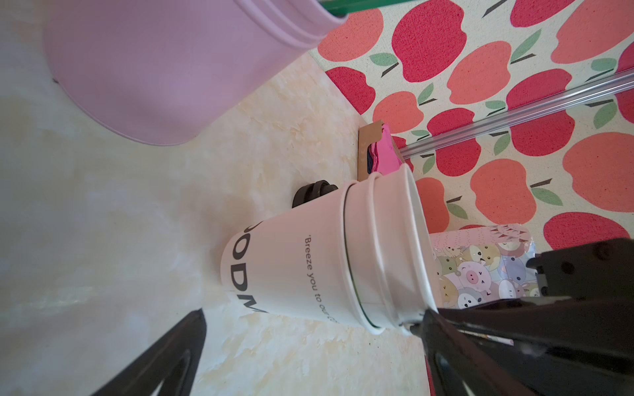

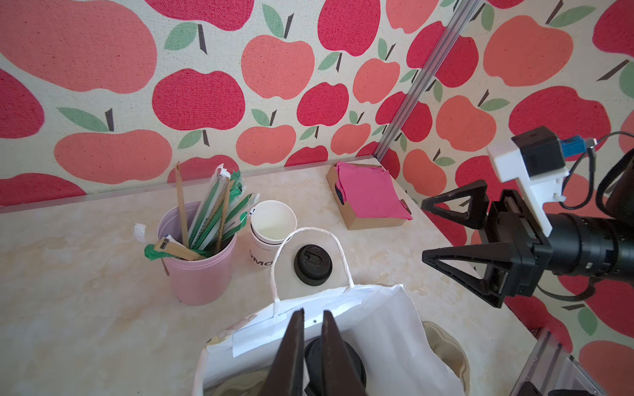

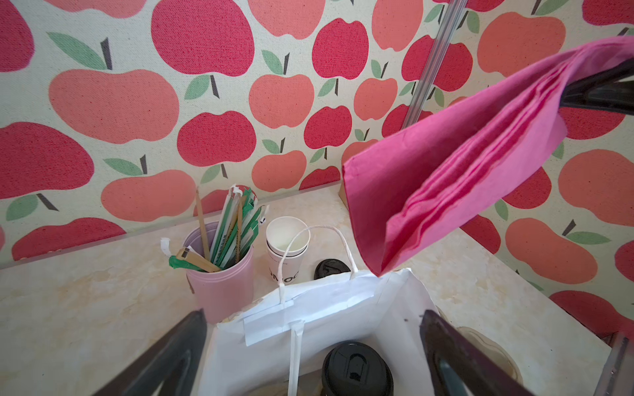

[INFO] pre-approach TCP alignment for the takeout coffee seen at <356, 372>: right by 0.058 metres, down by 0.220 metres
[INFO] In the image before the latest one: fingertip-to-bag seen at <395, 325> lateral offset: right by 0.099 metres
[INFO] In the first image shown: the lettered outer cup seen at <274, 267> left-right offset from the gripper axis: left by 0.022 metres
